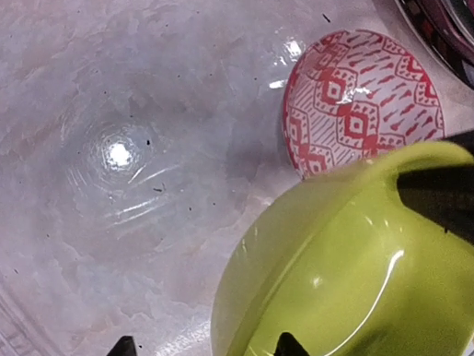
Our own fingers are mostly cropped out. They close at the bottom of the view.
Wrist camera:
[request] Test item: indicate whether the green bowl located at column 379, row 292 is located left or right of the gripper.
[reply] right
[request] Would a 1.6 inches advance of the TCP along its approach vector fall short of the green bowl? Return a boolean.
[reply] false
